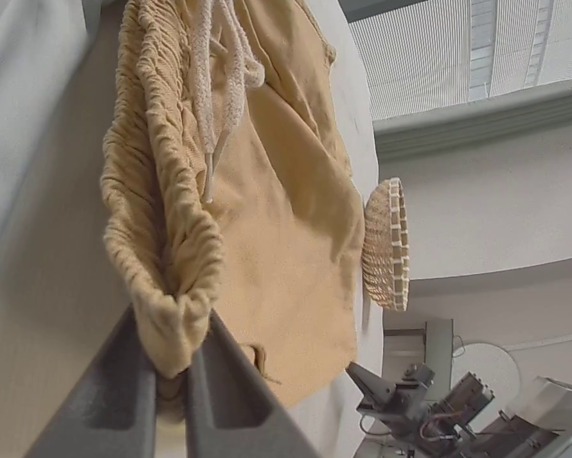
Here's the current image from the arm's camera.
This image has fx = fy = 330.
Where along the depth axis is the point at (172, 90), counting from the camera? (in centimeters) That's 9.3 centimeters.
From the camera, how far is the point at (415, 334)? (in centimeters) 243.4 centimeters or so.
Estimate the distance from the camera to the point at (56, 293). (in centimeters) Around 9.4 centimeters.
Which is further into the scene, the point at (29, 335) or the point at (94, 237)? The more distant is the point at (94, 237).
